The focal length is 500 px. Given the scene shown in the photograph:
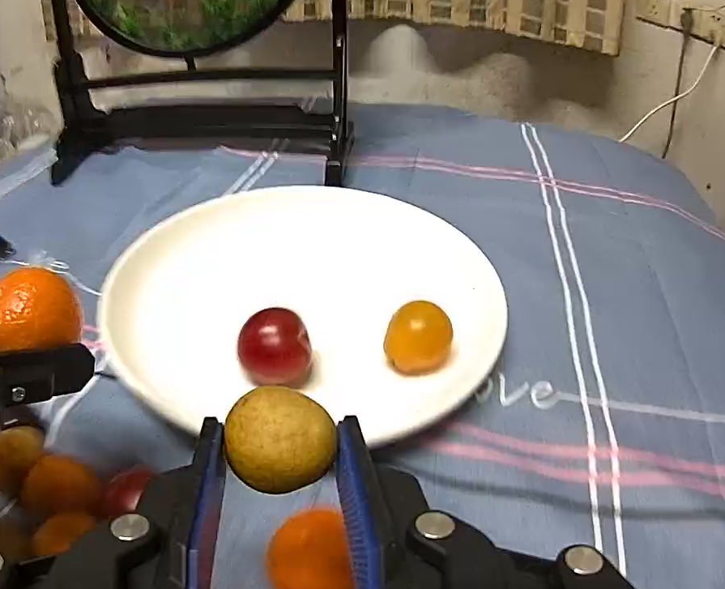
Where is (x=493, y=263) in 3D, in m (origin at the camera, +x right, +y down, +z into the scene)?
(0.102, -0.024, 0.377)

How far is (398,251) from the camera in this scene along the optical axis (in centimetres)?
37.7

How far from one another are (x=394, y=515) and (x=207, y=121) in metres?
0.542

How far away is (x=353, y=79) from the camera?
1.111 metres

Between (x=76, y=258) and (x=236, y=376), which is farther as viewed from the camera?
(x=76, y=258)

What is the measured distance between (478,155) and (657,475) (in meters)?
0.398

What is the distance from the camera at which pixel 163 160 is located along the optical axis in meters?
0.528

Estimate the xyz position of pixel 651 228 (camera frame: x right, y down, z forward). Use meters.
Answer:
(0.285, -0.064, 0.425)

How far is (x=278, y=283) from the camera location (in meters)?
0.353

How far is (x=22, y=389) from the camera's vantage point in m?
0.123

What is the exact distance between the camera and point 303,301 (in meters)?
0.339

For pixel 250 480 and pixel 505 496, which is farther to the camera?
pixel 505 496

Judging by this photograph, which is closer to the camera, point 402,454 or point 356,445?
point 356,445

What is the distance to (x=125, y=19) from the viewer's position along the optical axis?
0.463 m

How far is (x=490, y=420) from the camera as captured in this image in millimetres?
262

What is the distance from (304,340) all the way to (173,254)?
0.486ft

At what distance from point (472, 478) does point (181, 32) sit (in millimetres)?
519

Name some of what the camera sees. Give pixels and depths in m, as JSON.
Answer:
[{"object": "small tan round fruit", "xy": [280, 438], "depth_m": 0.108}, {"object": "red fruit", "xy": [275, 347], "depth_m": 0.259}, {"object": "yellow-orange fruit", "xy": [418, 337], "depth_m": 0.274}, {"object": "blue striped tablecloth", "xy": [655, 345], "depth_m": 0.304}]
